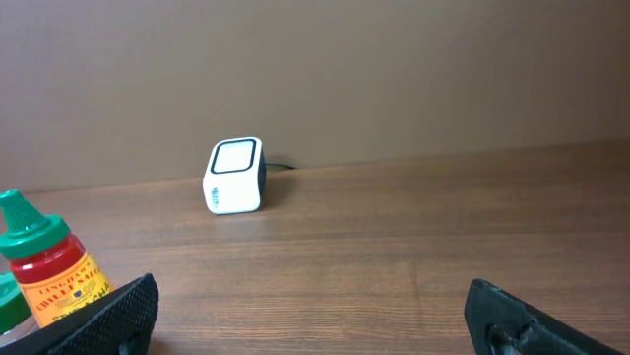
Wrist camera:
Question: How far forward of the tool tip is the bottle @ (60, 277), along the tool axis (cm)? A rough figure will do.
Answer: 11 centimetres.

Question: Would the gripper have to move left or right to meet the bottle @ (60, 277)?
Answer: Left.

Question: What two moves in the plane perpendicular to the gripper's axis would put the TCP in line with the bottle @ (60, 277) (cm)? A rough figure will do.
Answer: 19 centimetres left; 9 centimetres down.

